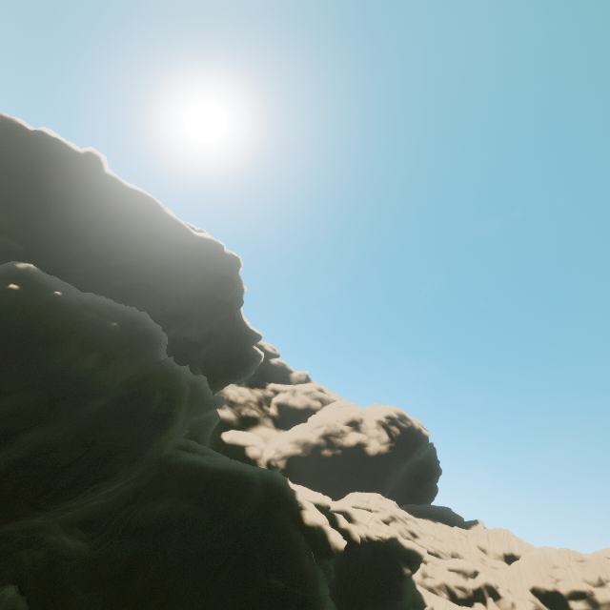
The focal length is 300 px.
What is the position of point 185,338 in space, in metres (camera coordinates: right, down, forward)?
(-15.92, 4.50, 40.59)

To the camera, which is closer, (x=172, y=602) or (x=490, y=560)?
(x=172, y=602)

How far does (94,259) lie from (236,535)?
2855 cm

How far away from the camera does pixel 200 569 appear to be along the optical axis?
1625 cm

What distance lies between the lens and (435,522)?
59.8m

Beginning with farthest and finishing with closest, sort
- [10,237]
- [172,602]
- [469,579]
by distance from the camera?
1. [469,579]
2. [10,237]
3. [172,602]

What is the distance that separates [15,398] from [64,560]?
754 cm

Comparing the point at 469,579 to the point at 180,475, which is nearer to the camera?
the point at 180,475

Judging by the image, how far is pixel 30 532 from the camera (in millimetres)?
14148

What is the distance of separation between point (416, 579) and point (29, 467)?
51.9 metres

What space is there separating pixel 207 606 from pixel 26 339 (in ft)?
52.4

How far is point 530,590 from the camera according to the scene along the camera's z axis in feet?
131

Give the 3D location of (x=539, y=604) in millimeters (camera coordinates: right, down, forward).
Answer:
(29537, 37685, 38344)

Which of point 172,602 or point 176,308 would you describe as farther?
point 176,308

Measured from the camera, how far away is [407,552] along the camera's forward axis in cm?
2856

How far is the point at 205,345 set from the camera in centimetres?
4444

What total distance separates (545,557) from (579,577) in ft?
13.1

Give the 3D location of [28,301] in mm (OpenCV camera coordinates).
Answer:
(-12525, -151, 13797)

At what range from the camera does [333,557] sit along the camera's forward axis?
832 inches

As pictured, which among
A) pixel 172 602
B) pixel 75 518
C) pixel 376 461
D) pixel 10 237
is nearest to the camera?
pixel 172 602

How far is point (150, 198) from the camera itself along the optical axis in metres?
36.2

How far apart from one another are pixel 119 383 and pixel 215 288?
25.0 metres

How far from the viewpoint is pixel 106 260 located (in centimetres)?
3170
